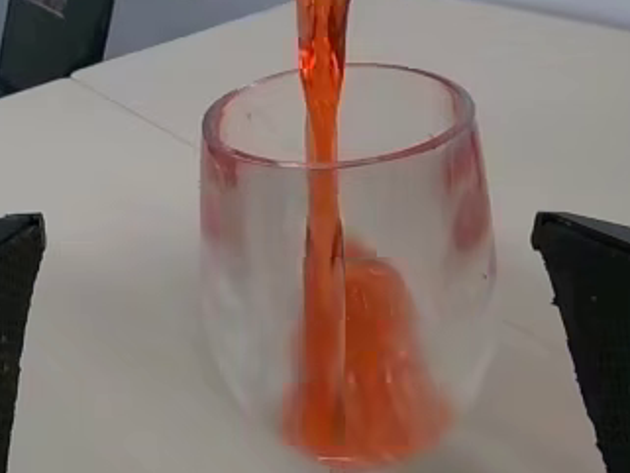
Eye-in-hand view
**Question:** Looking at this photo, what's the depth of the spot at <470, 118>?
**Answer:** approx. 15.6 centimeters

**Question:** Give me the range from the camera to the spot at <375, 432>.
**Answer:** approx. 17.3 centimeters

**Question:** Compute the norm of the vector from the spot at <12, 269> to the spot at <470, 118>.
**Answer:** approx. 10.0 centimeters

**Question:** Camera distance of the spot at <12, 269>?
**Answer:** approx. 8.5 centimeters

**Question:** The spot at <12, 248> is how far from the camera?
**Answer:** approx. 8.5 centimeters

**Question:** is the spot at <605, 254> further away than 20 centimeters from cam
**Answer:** no

